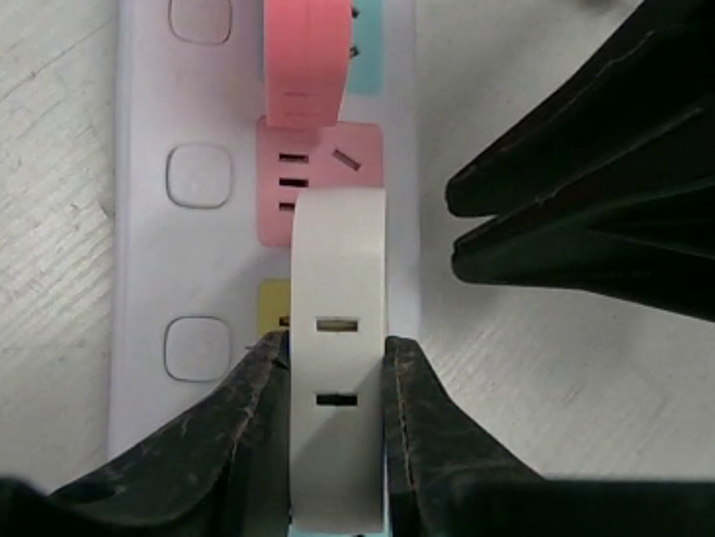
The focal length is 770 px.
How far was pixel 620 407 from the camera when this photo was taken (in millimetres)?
256

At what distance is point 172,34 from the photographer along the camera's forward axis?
0.649 feet

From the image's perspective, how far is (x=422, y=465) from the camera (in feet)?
0.275

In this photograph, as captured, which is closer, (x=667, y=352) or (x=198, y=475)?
(x=198, y=475)

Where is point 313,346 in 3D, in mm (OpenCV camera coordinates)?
(-7, 13, 131)

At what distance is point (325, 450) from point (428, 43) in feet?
0.527

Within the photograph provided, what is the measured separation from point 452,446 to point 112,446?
130 mm

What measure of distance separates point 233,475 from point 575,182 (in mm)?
102

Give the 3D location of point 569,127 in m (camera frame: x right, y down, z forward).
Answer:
(0.048, -0.032, 0.171)

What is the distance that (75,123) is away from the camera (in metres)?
0.209

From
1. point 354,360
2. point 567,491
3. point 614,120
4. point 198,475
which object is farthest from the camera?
point 614,120

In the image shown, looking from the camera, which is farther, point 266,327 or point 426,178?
point 426,178

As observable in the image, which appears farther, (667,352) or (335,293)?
(667,352)

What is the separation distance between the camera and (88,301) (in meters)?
0.205

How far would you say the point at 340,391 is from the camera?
5.11 inches

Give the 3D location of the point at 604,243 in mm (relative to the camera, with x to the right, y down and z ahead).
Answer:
(52, -5, 162)

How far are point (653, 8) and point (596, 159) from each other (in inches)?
1.40

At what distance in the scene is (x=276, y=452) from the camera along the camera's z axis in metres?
0.089

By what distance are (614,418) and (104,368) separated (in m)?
0.163

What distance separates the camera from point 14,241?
0.201 metres

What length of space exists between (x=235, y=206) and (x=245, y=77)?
0.034 meters

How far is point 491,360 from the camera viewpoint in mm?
242

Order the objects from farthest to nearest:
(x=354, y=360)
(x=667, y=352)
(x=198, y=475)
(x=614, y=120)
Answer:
(x=667, y=352)
(x=614, y=120)
(x=354, y=360)
(x=198, y=475)
